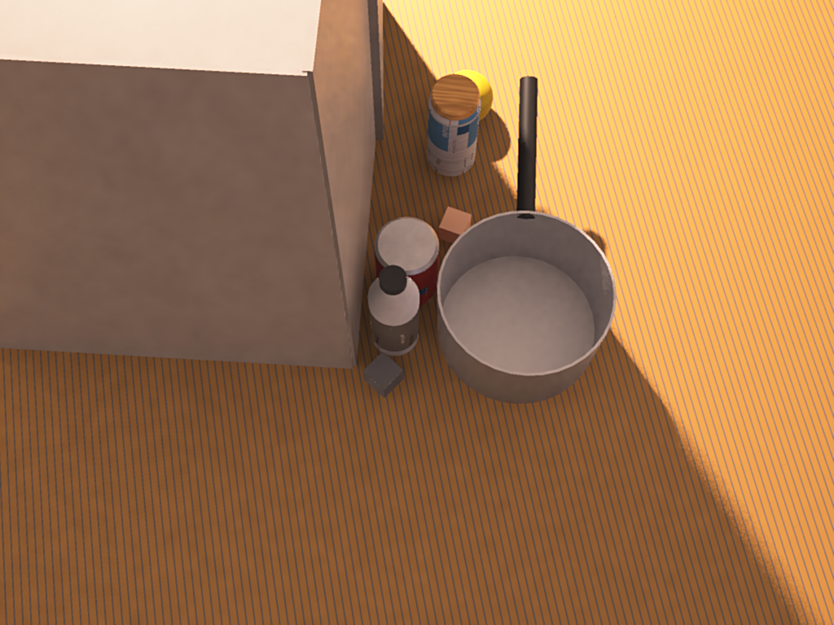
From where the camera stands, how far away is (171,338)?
1177mm

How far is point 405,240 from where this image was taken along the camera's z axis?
1.18 metres

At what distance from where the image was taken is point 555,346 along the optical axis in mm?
1248

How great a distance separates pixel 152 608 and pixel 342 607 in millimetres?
208

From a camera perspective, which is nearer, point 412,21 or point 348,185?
point 348,185

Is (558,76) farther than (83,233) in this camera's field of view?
Yes

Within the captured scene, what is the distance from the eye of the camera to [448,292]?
1.27 m

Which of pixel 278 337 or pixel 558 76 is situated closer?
pixel 278 337

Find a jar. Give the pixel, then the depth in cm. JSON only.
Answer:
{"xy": [453, 124], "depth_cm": 121.9}

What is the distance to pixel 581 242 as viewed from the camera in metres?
1.20

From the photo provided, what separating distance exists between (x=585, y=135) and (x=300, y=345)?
48.3cm

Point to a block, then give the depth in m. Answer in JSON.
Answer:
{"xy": [383, 374], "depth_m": 1.202}

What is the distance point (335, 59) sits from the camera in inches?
32.04

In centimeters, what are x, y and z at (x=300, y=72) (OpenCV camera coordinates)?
(-7.7, -15.9, 68.3)

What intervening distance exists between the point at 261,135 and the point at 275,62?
0.266ft

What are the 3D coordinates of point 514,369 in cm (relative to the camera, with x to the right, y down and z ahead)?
(11.6, 6.8, 123.7)

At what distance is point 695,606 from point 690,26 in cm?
77.8

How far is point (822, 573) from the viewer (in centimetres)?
115.5

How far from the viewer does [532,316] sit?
1.26 m
